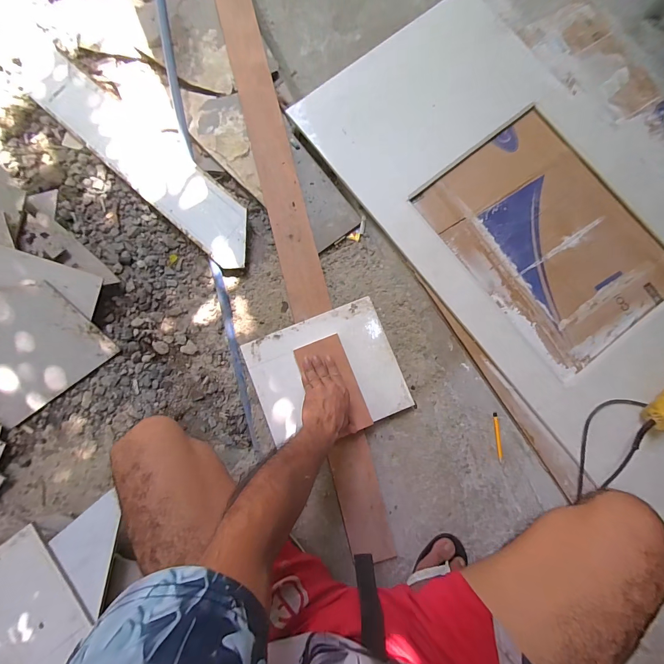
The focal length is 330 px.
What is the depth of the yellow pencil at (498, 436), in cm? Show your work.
Edges: (495, 412), (500, 460)
Physical size parallel to the image plane ≈ 10.6 cm
Apparent size = √((500 − 495)² + (460 − 412)²) = 48 px
Depth = focal length × physical size / apparent size = 330 × 10.6 / 48 = 72.9 cm
